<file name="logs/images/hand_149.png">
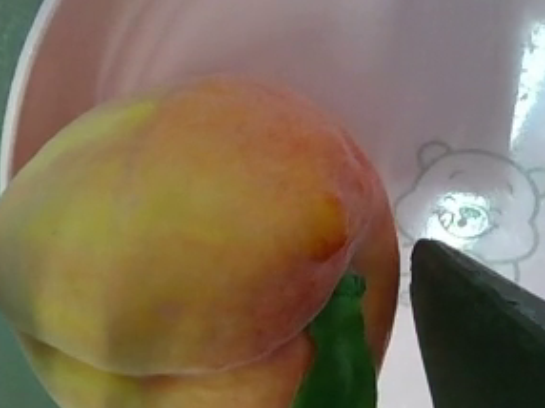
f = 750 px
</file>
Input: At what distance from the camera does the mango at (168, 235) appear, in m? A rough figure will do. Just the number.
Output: 0.11
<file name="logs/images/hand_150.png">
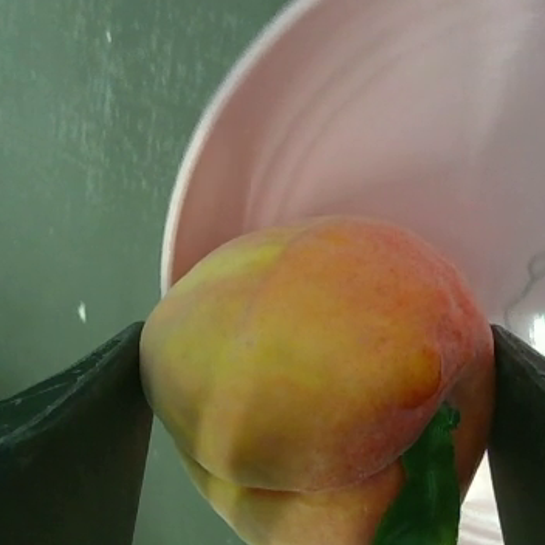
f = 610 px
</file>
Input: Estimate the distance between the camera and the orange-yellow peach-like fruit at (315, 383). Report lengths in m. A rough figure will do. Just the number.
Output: 0.10
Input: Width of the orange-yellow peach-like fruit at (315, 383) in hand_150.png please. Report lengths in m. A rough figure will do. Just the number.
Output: 0.07
